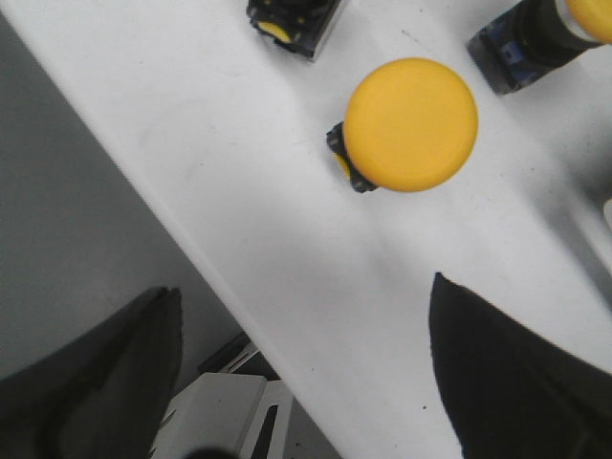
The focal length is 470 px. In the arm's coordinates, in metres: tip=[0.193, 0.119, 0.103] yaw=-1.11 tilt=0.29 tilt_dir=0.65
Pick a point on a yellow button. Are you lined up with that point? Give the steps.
Yellow button: at (411, 120)
Spot straight below the gripper: (312, 267)
Offset right in the image ≈ 0.028 m
Offset up in the image ≈ 0.058 m
Image right, in the arm's axes = (cos(yaw), sin(yaw)) = (cos(-1.11), sin(-1.11)) = (0.445, -0.896)
Image up, in the arm's axes = (-sin(yaw), cos(yaw)) = (0.896, 0.445)
Move = offset right × image right + offset up × image up = 0.028 × (0.445, -0.896) + 0.058 × (0.896, 0.445) = (0.064, 0.001) m
Target = tip + move = (0.193, 0.119) + (0.064, 0.001) = (0.257, 0.120) m
Distance to move = √(0.064² + 0.001²) = 0.064 m
Lined up (within 0.02 m)? 0.064 ≥ 0.02, so no
